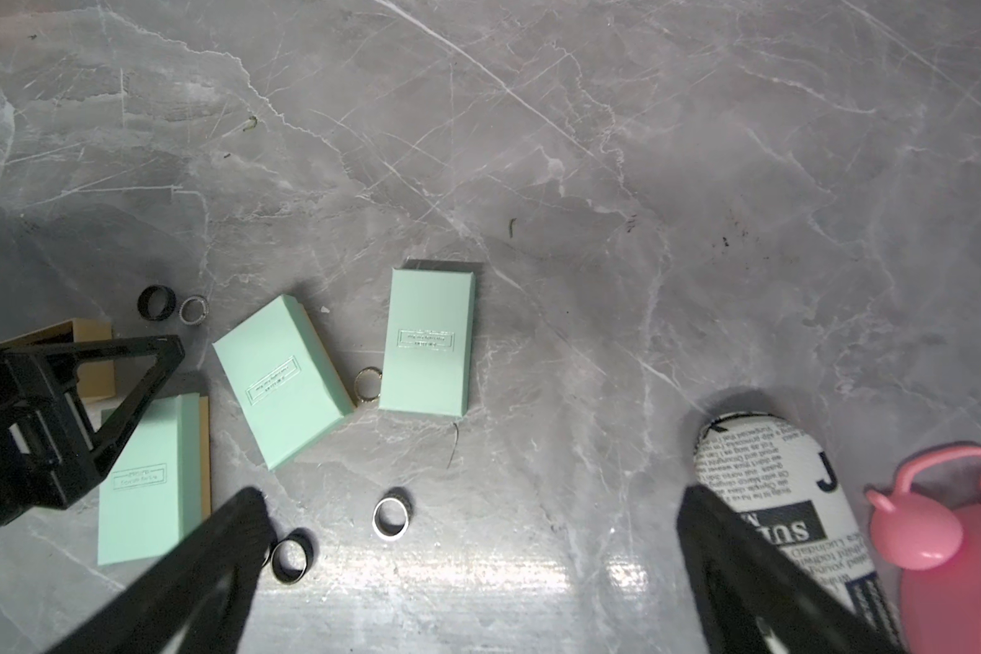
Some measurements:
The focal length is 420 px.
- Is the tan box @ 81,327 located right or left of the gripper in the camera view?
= left
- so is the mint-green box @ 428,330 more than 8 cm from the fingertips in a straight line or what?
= yes
